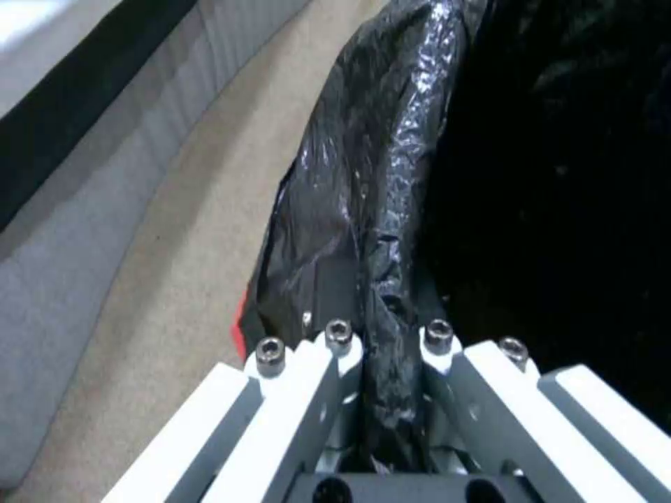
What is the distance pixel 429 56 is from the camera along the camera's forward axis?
11.6cm

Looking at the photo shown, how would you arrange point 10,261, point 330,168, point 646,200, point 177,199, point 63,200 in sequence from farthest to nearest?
point 177,199 → point 63,200 → point 10,261 → point 646,200 → point 330,168

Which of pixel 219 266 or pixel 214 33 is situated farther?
pixel 214 33

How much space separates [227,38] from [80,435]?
0.591 metres

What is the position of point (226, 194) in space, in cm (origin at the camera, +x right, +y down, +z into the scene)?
(-19.8, -7.7, 61.9)

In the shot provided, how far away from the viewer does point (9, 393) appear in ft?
1.233

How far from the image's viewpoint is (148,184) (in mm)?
593

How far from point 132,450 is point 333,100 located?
44.6cm

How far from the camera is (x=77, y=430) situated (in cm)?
43.6

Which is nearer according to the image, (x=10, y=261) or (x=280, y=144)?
(x=10, y=261)

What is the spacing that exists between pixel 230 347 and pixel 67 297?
0.215 m

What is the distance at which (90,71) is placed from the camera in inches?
15.47

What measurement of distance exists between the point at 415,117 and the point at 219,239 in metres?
0.515

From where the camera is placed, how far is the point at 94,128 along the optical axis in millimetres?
470

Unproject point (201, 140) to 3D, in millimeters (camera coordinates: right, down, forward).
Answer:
(-269, -167, 680)

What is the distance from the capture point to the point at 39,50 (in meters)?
0.317

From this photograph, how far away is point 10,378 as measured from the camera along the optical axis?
0.376 metres

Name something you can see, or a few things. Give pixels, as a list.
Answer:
- trash bin [364, 210]
